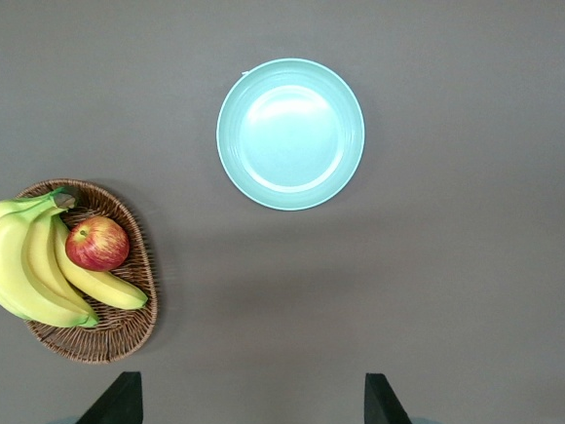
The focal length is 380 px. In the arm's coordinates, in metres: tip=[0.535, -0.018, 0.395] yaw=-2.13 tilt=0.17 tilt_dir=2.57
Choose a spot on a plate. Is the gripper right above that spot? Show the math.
Plate: at (289, 122)
Going straight down, the gripper lands at: (272, 210)
Error right in the image ≈ 0.026 m
Error up in the image ≈ 0.122 m
Image right, in the arm's axes = (cos(yaw), sin(yaw)) = (cos(-2.13), sin(-2.13)) = (-0.531, -0.848)
Image up, in the arm's axes = (-sin(yaw), cos(yaw)) = (0.848, -0.531)
Move = error right × image right + error up × image up = 0.026 × (-0.531, -0.848) + 0.122 × (0.848, -0.531) = (0.090, -0.087) m
Goal = tip + move = (0.535, -0.018) + (0.090, -0.087) = (0.625, -0.105) m
Length of the move = √(0.090² + (-0.087)²) = 0.125 m
Lined up (within 0.02 m)? 0.125 ≥ 0.02, so no
